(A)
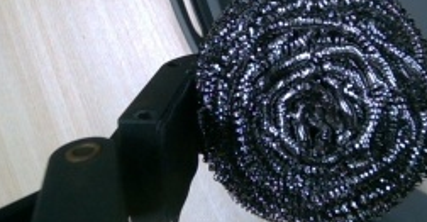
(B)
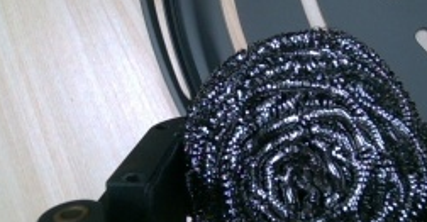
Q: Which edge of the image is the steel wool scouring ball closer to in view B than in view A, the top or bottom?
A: Bottom.
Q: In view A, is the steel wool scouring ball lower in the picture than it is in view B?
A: No.
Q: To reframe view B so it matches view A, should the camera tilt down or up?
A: Down.
